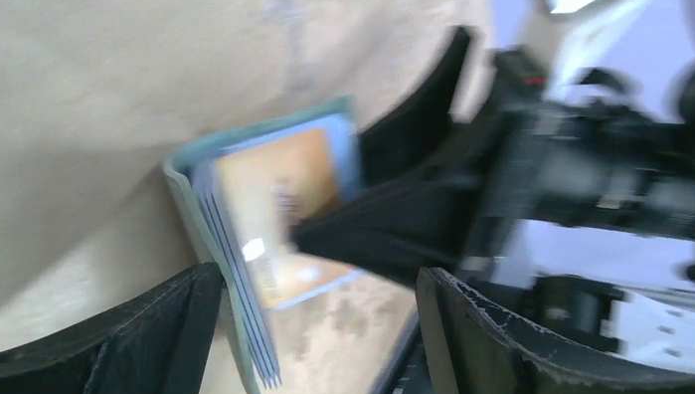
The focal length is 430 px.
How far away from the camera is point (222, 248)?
0.200m

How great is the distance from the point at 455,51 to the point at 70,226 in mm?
193

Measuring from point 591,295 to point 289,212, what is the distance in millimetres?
327

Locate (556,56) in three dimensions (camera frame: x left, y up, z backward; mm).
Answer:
(-81, 55, -168)

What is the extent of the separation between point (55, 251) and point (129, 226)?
29 millimetres

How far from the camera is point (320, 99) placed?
272 mm

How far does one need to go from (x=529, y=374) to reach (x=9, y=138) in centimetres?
16.7

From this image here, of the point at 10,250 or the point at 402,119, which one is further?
the point at 402,119

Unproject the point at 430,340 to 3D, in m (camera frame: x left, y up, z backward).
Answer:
(-0.025, -0.044, -0.131)

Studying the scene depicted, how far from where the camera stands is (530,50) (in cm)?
18.2

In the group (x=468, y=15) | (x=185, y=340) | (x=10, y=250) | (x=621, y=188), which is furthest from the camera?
(x=468, y=15)

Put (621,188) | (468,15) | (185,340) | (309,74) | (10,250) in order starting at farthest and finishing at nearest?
(468,15) → (309,74) → (621,188) → (10,250) → (185,340)

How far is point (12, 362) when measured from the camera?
6.4 cm

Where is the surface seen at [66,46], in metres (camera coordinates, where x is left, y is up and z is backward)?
(0.102, 0.055, -0.153)

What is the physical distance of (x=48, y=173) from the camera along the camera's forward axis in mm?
150

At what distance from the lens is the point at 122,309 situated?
0.315 feet

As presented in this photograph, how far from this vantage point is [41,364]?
0.206 feet

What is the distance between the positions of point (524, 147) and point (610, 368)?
10.9 cm

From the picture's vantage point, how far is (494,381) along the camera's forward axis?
0.079 metres

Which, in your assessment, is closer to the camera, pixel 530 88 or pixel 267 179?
pixel 530 88

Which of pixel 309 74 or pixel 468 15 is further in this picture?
pixel 468 15

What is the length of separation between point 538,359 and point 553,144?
0.133 meters

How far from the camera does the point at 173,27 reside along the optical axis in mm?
187
